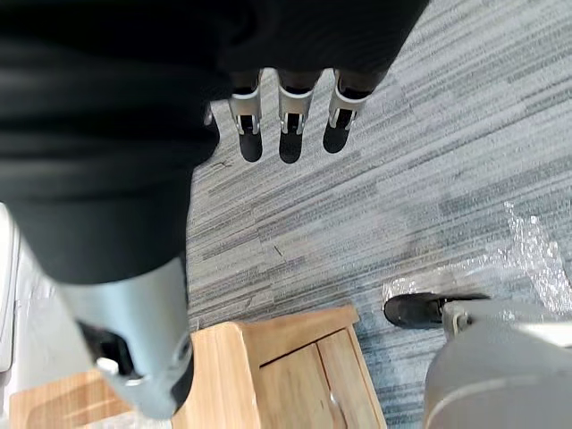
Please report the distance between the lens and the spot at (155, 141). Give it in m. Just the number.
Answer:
0.050
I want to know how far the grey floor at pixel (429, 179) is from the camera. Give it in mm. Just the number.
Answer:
610
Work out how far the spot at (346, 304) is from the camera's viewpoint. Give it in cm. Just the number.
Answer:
64.2
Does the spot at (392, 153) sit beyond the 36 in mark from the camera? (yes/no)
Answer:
no
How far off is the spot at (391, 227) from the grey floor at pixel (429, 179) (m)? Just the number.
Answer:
0.135
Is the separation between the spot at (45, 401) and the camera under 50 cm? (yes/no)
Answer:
yes
